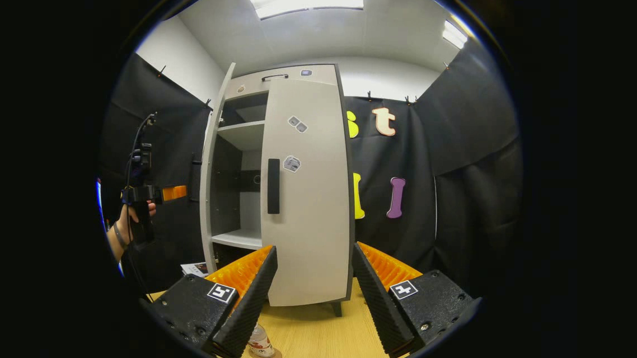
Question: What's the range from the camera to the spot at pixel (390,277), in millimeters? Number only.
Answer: 84

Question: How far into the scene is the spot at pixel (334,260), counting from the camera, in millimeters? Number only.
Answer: 410

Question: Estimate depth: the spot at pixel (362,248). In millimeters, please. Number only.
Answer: 134

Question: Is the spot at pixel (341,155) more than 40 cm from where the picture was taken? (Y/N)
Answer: Y.

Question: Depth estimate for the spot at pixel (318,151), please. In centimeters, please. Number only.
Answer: 46.0

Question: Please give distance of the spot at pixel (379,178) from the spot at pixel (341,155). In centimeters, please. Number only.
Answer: 69.1

